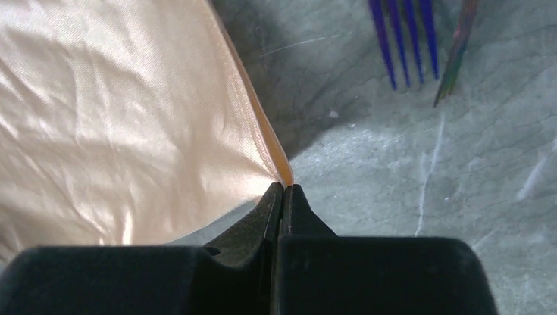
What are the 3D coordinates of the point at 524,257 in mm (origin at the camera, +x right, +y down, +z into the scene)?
(129, 53, 165)

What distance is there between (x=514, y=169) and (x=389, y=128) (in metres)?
0.059

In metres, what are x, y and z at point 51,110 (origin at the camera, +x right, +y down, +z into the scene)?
(-0.168, -0.035, 0.252)

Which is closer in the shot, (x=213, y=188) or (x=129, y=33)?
(x=129, y=33)

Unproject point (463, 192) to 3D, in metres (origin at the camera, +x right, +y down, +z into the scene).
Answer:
(0.094, 0.018, 0.160)

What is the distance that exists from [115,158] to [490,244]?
0.826 ft

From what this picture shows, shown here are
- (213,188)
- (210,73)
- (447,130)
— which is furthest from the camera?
(213,188)

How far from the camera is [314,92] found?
164 mm

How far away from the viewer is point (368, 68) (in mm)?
147

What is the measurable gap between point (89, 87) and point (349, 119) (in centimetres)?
17.4

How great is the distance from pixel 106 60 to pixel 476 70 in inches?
8.01

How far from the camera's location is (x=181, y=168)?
0.228 m

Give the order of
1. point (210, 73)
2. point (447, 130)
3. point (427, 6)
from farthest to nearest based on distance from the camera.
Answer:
point (210, 73) > point (447, 130) > point (427, 6)

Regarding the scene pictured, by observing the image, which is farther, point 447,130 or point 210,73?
point 210,73

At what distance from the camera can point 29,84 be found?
0.247 meters

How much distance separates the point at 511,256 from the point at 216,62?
188 millimetres

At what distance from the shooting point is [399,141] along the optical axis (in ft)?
0.523

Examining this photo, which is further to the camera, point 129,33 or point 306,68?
point 129,33

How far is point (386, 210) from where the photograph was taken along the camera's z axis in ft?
0.601

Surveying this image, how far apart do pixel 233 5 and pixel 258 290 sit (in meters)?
0.141

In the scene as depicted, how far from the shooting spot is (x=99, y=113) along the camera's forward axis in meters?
0.233

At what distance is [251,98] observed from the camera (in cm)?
17.4

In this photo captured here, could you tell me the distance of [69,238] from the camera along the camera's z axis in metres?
0.339
